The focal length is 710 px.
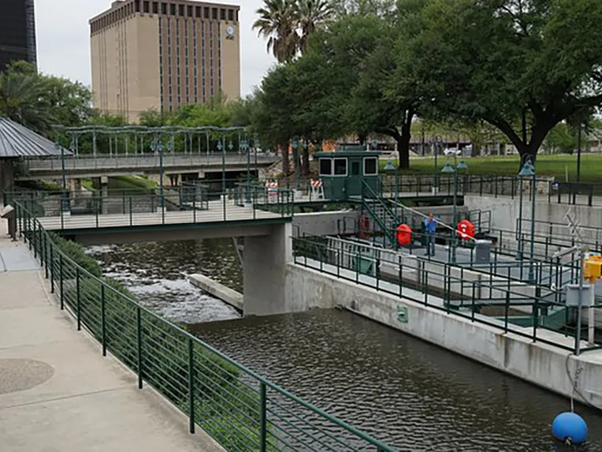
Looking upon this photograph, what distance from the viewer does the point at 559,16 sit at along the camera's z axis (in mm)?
36872

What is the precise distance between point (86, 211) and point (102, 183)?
43830 mm

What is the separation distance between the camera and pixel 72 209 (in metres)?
28.7

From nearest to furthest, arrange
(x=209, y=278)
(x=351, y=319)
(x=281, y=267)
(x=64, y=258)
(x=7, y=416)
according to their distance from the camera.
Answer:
(x=7, y=416) < (x=64, y=258) < (x=351, y=319) < (x=281, y=267) < (x=209, y=278)

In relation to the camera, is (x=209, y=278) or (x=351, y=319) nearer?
(x=351, y=319)

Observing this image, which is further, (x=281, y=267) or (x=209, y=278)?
(x=209, y=278)

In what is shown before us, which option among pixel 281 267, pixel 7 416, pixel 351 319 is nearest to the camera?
pixel 7 416

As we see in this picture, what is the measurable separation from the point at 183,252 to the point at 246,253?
59.5 ft

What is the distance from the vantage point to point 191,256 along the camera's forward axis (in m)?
46.4

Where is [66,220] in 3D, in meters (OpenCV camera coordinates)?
(-8.86, -0.21, 26.52)

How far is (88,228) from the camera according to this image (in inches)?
989

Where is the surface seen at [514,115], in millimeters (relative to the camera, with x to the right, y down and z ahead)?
(13989, -7251, 47485)

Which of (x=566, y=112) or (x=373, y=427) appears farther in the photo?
(x=566, y=112)

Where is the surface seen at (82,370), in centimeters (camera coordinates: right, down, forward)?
(-300, 198, 963)

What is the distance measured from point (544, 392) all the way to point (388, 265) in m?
11.8

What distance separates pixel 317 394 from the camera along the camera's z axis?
1614cm

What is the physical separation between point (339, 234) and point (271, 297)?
21.1 feet

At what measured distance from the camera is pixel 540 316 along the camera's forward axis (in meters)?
18.5

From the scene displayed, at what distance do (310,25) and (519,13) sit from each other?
2542 cm

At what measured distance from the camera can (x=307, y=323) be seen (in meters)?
22.4

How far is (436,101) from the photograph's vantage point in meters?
45.6

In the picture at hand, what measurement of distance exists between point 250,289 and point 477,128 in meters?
39.5

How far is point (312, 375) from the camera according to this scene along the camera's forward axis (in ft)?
57.2
